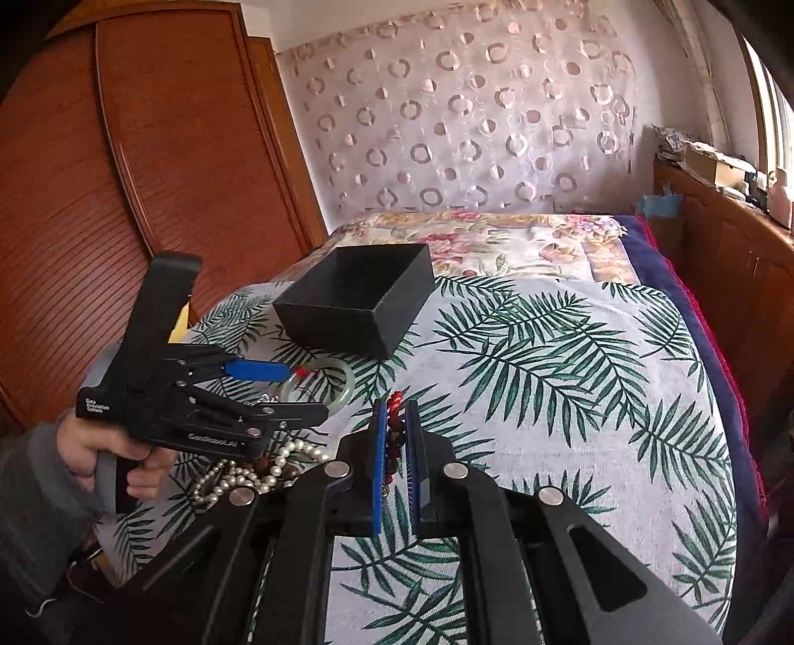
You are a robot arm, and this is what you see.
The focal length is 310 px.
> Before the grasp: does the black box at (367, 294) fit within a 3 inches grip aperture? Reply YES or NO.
NO
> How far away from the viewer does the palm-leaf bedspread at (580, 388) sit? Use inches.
7.8 inches
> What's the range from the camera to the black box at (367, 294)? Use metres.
0.374 metres
